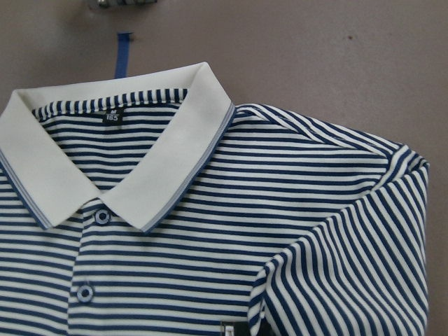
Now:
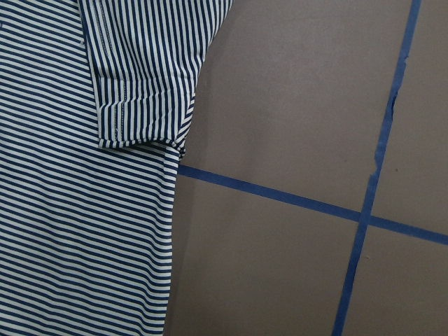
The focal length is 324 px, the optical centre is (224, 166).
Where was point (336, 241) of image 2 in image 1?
out of view
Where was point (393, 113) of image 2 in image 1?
out of view
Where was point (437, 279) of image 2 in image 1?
out of view
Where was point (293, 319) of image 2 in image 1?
out of view
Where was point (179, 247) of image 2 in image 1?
out of view
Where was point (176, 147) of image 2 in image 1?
out of view
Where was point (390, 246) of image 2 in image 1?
out of view
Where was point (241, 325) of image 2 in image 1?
out of view
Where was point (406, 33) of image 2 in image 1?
out of view
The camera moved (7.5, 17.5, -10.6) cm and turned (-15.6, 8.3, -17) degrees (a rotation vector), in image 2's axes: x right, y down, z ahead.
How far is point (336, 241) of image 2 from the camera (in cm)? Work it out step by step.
Same point in image 1: out of view, so can't triangulate
Depth by eye ≈ 32.7 cm
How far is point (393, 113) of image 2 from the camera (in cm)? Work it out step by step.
Same point in image 1: out of view, so can't triangulate
Depth by eye ≈ 34.0 cm
